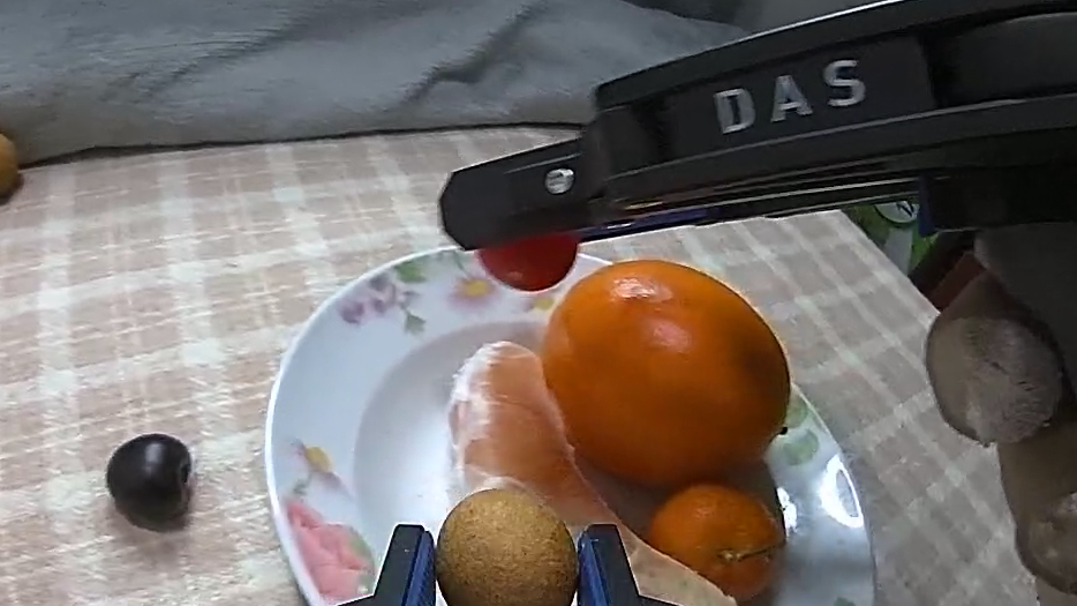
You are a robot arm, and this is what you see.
Which way the orange at pixel (664,374) moves to reach the floral plate at pixel (356,436), left or right in the image: left.
Measured along the camera's axes, the move that sends the brown round fruit at pixel (504,546) to where the orange at pixel (664,374) is comes to 4 cm right, 3 cm up and 7 cm forward.
the depth move for the brown round fruit at pixel (504,546) to reach the floral plate at pixel (356,436), relative to the camera, is farther
